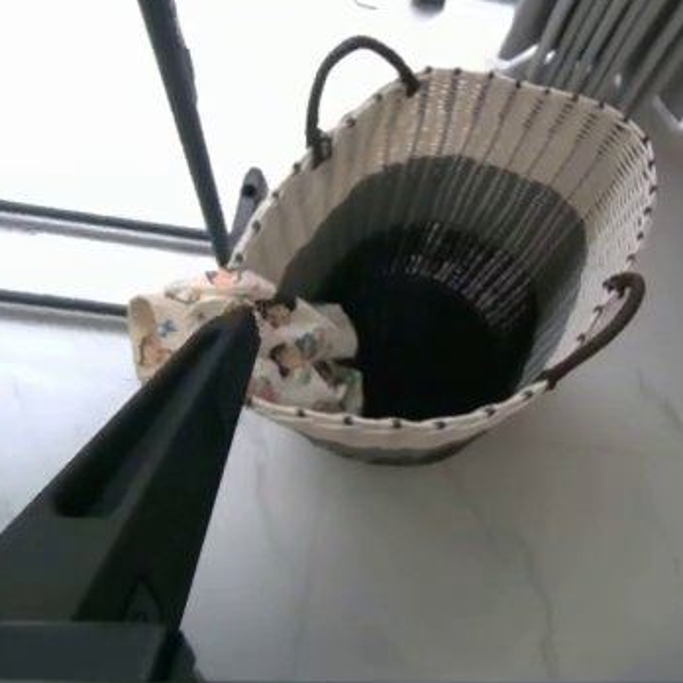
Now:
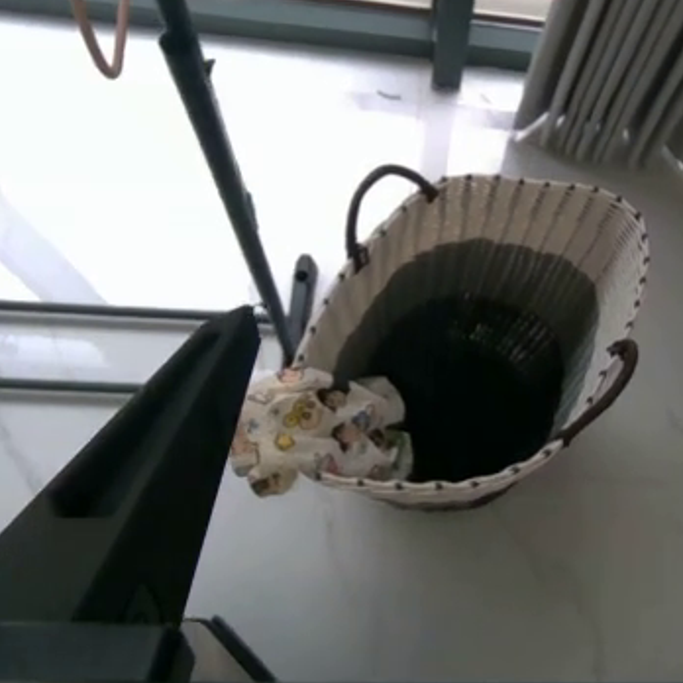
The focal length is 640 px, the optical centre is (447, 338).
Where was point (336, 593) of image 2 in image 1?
[262, 551]
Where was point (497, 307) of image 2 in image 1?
[469, 243]
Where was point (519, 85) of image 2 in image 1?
[509, 10]
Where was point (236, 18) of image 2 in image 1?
out of view
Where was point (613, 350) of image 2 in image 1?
[611, 285]
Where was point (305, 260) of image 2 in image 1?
[254, 173]
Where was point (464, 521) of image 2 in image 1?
[412, 479]
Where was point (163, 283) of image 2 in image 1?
[84, 184]
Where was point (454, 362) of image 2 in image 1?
[415, 303]
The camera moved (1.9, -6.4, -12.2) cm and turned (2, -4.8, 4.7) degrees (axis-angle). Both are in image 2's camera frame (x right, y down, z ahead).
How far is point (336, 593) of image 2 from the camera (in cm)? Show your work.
In image 1: (262, 551)
Lens distortion: small
With the camera's turn undone = (262, 551) rotated by (-2, 4.8, -4.7) degrees = (336, 584)
Disparity in y = 584 - 593 = -9 px, too small to triangulate
Estimated depth ~ 106.3 cm
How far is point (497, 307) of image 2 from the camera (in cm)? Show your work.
In image 1: (469, 243)
Lens distortion: small
With the camera's turn undone = (469, 243) rotated by (-2, 4.8, -4.7) degrees = (516, 262)
Disparity in y = 262 - 307 = -45 px
Pixels from centre = 262 - 338 = -76 px
Depth = (focal length * move down - pixels from centre * move ahead) / disparity = (640 * (-6.4) - (-76) * (-12.2)) / (-45) = (-4096 - 927.2) / (-45) = -5023.2 / (-45) = 111.6 cm
